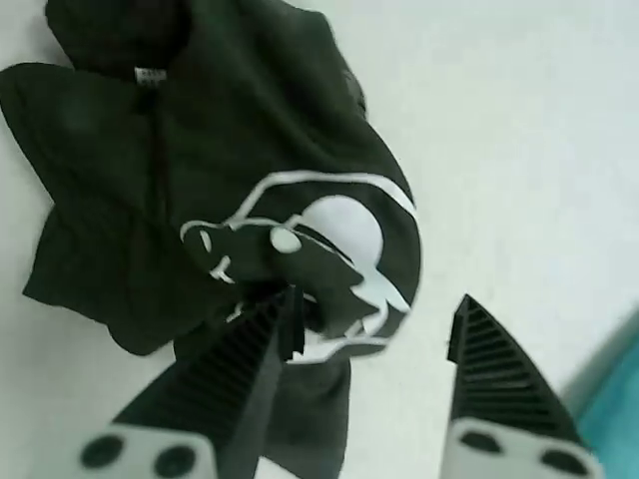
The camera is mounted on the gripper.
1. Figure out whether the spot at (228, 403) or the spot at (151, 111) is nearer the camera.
The spot at (228, 403)
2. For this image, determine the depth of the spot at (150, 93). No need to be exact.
21 cm
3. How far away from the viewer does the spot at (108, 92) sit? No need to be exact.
21 cm
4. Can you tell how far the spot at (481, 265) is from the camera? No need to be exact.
24 cm
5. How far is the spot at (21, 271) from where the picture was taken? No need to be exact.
22 cm
